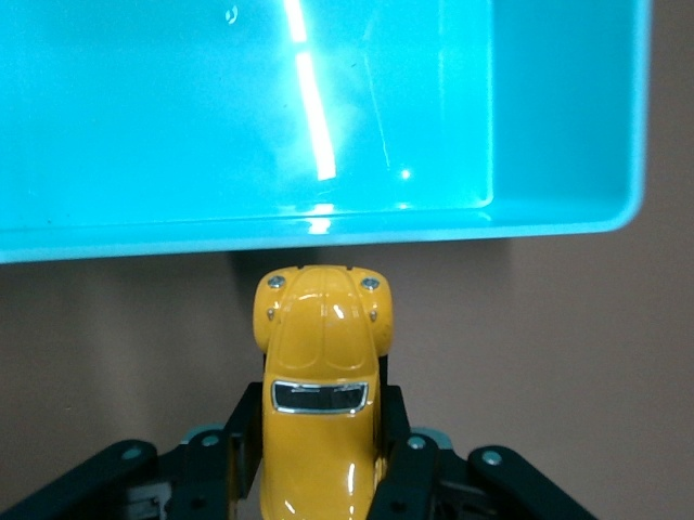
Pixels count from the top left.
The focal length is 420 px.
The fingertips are 93 mm off the table.
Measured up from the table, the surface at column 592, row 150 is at 82 mm.
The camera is 250 mm above the table.
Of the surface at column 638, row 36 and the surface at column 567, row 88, the surface at column 638, row 36 is higher.
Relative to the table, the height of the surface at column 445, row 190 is 0 mm.
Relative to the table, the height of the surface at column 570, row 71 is 68 mm.
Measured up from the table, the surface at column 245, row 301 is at 0 mm.
